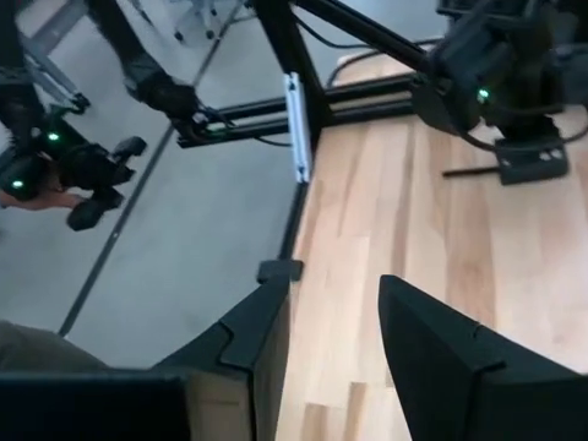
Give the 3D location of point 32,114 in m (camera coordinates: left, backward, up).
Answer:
(0.297, -0.452, 0.120)

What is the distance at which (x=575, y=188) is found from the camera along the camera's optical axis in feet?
1.380

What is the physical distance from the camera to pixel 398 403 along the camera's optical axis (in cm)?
36.7

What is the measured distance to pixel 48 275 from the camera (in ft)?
6.572

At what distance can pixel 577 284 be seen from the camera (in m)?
0.366

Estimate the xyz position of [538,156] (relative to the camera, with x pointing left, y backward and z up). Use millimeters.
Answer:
(-235, -378, 62)

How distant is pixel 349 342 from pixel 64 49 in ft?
13.295

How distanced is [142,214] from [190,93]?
147.0 cm

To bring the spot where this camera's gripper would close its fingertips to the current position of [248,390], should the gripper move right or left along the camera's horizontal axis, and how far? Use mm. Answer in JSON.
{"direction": "left", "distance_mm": 19}

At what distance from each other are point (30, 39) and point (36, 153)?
9.944 ft

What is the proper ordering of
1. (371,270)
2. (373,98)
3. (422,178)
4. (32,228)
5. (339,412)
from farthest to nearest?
1. (32,228)
2. (373,98)
3. (422,178)
4. (371,270)
5. (339,412)

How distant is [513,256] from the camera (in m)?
0.404

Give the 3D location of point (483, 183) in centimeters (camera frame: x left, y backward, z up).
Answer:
(-22.4, -46.7, 4.4)

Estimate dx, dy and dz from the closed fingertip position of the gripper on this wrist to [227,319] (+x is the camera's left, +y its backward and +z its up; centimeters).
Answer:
(2.5, 3.3, 0.0)

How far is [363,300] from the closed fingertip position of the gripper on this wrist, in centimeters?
34.4

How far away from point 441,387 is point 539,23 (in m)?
0.328

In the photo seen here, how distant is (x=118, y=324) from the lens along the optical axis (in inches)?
64.75

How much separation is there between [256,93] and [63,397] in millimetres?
2352

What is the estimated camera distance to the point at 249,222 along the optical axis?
1.710m

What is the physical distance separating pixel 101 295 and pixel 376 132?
5.304ft

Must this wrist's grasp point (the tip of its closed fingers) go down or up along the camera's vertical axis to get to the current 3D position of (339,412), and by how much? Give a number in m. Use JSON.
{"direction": "down", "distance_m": 0.166}

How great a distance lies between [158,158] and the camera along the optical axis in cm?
225.8

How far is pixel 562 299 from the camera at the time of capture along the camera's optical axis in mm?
364

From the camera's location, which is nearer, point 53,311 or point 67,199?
point 67,199

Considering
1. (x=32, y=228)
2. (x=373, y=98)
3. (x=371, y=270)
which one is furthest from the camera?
(x=32, y=228)

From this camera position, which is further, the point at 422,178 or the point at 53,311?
the point at 53,311
